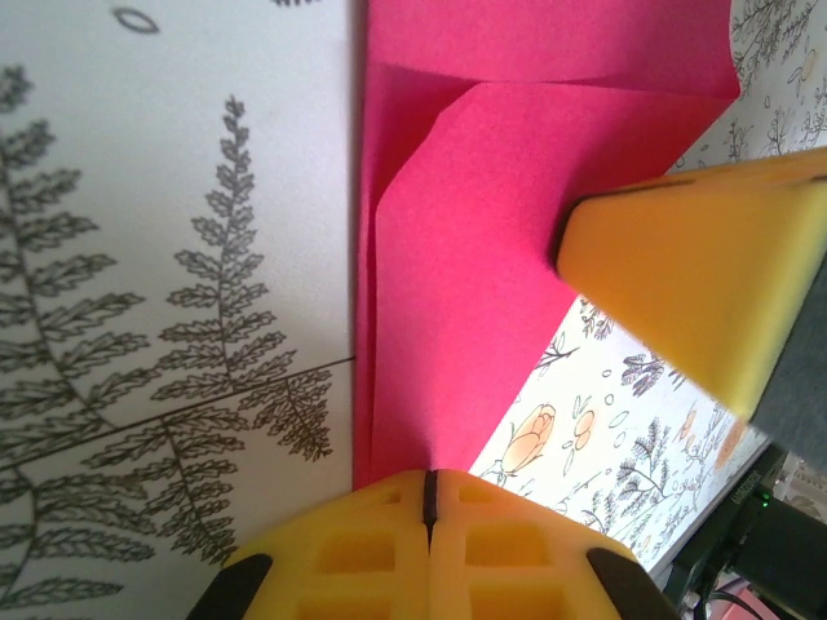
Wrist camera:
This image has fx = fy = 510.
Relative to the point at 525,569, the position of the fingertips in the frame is higher.
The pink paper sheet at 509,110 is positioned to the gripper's right.
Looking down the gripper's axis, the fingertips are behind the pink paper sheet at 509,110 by 0.9 centimetres.
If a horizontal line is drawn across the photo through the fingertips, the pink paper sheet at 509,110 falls above it.
